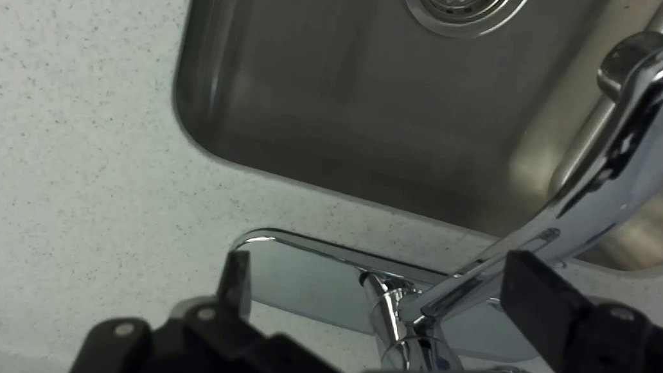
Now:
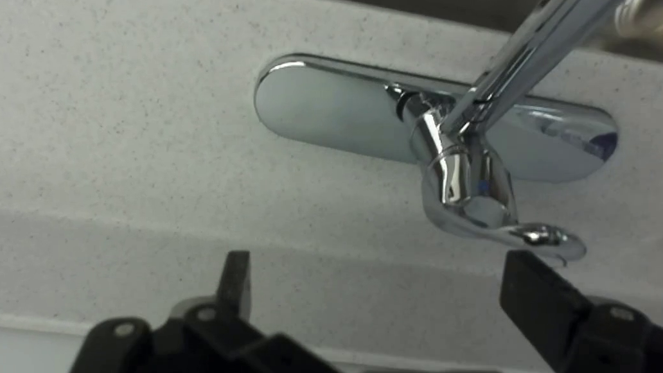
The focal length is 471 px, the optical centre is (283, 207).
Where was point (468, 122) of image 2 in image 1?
[424, 315]
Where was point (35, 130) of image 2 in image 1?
[6, 270]
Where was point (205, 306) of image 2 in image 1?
on the gripper
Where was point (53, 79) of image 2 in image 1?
[34, 227]
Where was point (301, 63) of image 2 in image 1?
[272, 238]
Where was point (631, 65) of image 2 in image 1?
[568, 265]
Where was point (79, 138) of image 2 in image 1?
[49, 280]
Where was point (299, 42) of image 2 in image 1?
[273, 218]
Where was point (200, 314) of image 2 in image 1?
on the gripper
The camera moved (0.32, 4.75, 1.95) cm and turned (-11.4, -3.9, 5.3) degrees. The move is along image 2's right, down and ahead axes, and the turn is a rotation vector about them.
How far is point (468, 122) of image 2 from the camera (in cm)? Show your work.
In image 1: (424, 315)
Lens distortion: small
With the camera's turn undone = (424, 315) rotated by (11.4, 3.9, -5.3) degrees = (461, 206)
Parallax in y = 206 - 122 = 84 px
Pixels from centre = 206 - 207 = -1 px
Depth = (focal length * move down - pixels from centre * move ahead) / parallax = (471 * 4.75 - (-1) * 1.95) / 84 = (2237.25 - (-1.95)) / 84 = 2239.2 / 84 = 26.7 cm
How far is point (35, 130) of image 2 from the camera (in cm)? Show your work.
In image 1: (6, 270)
Lens distortion: small
With the camera's turn undone = (6, 270) rotated by (11.4, 3.9, -5.3) degrees = (53, 198)
Parallax in y = 198 - 130 = 68 px
Pixels from centre = 198 - 207 = -9 px
Depth = (focal length * move down - pixels from centre * move ahead) / parallax = (471 * 4.75 - (-9) * 1.95) / 68 = (2237.25 - (-17.55)) / 68 = 2254.8 / 68 = 33.2 cm
